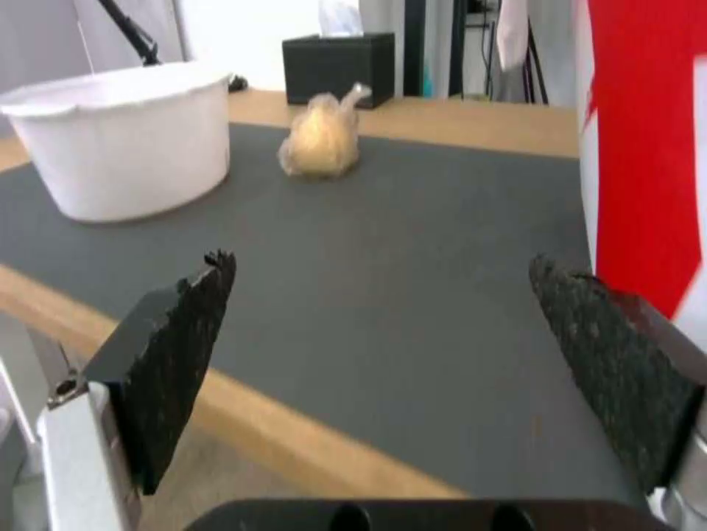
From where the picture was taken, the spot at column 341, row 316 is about 0.26 m away.
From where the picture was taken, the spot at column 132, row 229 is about 0.36 m away.
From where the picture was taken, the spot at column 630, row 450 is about 0.08 m away.
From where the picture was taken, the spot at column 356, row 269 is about 0.30 m away.
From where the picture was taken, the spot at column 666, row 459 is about 0.07 m away.
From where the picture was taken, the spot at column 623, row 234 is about 0.15 m away.
